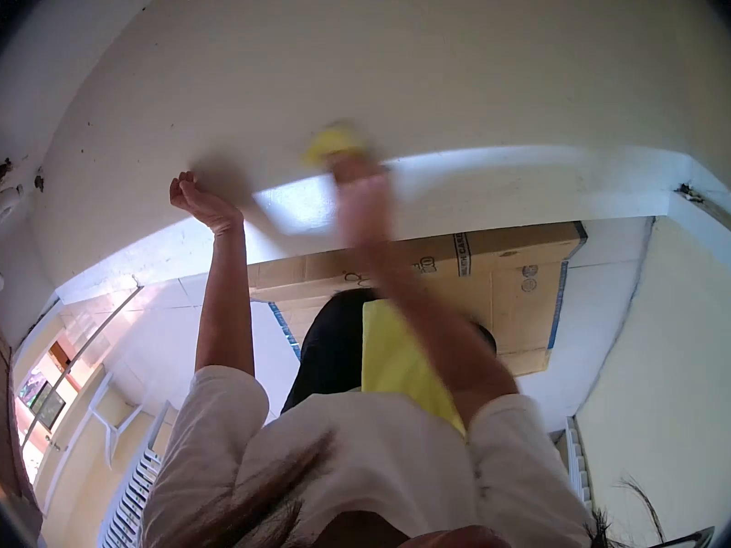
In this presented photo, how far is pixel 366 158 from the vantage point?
328 mm

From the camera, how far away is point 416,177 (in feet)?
1.122

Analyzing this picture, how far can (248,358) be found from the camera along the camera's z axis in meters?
0.342

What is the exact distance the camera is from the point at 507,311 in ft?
1.756

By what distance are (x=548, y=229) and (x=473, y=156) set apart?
6.73 inches

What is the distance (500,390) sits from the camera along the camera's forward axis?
0.869 feet

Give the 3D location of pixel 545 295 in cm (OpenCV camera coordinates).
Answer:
(36.9, 4.3, 49.3)

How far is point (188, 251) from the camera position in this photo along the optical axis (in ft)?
1.607

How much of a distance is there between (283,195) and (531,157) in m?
0.353

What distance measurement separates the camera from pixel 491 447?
190 mm

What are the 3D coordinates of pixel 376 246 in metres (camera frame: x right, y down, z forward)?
(0.014, -0.036, 0.374)

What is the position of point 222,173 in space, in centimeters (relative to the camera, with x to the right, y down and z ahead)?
(-23.6, -16.4, 39.9)

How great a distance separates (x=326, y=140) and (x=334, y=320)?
32.5 centimetres

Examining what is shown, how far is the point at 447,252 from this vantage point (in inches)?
16.73

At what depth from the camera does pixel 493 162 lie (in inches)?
12.52
